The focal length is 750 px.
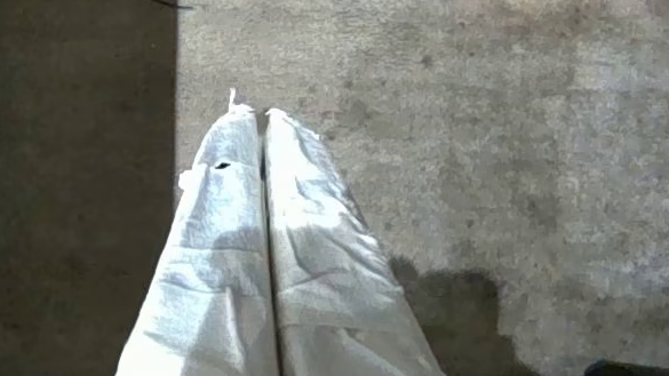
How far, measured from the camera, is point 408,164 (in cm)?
61.4

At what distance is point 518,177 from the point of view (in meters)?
0.63

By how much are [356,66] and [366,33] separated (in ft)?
0.09

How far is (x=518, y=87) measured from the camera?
0.63 meters

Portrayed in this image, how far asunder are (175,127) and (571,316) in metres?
0.35

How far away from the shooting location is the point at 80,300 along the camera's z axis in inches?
22.38

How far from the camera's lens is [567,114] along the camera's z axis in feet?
2.09

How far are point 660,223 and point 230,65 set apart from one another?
36.8cm

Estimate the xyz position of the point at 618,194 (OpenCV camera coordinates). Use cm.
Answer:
(22.1, 0.5, 64.7)

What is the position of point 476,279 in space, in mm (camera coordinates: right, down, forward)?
(109, 73, 628)

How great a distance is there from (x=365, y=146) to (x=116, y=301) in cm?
23.5

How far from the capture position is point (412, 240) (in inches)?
24.29

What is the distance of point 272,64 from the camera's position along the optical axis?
592mm

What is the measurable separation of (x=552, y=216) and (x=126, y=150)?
347mm

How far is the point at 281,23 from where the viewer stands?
0.59 m

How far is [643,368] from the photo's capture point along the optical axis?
639 millimetres

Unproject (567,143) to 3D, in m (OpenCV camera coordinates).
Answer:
(0.181, -0.036, 0.638)

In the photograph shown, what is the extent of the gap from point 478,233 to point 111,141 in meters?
0.30

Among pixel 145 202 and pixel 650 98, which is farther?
pixel 650 98
